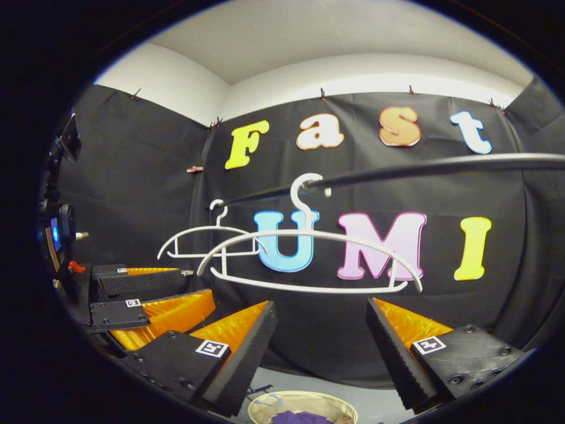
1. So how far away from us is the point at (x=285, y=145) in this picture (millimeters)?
831
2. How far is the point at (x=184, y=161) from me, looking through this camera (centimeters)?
96.9
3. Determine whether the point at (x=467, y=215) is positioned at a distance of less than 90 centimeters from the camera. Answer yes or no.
yes
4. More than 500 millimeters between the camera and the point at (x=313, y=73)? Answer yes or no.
yes
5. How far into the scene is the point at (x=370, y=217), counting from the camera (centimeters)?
62.9
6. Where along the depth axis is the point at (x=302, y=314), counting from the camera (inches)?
24.9
